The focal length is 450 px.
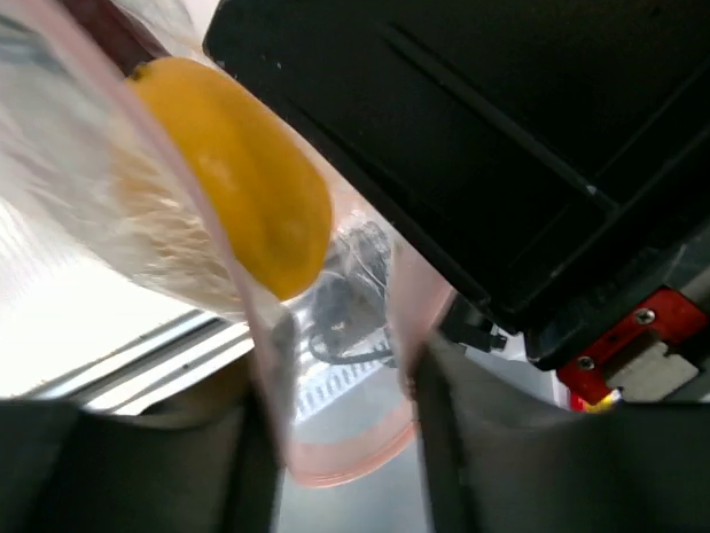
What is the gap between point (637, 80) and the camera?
61 mm

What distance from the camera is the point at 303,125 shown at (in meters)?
0.078

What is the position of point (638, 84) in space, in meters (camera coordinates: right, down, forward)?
(0.039, -0.025, 0.061)

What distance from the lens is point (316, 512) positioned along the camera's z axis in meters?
0.474

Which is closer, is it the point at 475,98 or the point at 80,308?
the point at 475,98

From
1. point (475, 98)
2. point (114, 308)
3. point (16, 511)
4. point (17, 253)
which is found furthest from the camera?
point (114, 308)

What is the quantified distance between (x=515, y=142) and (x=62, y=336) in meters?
0.343

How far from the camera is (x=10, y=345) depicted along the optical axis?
29.5 cm

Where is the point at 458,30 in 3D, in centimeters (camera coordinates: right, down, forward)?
(1.5, -3.6, 6.6)

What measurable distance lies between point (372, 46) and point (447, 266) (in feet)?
0.122

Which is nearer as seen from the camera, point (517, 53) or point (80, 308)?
point (517, 53)

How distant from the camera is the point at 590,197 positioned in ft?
0.216

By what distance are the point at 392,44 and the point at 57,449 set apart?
71mm

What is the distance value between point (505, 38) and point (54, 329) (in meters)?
0.346

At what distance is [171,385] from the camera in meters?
0.088

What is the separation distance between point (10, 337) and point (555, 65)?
1.167ft

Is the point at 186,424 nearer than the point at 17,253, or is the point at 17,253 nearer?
the point at 186,424

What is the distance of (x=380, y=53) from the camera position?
7.1cm

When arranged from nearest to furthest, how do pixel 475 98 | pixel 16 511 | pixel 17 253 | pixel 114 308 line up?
pixel 16 511, pixel 475 98, pixel 17 253, pixel 114 308

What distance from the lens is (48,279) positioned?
0.301m

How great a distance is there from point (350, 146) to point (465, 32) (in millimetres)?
25

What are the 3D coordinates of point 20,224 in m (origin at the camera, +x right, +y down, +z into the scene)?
(-0.218, -0.028, 0.287)

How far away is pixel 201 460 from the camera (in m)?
0.091
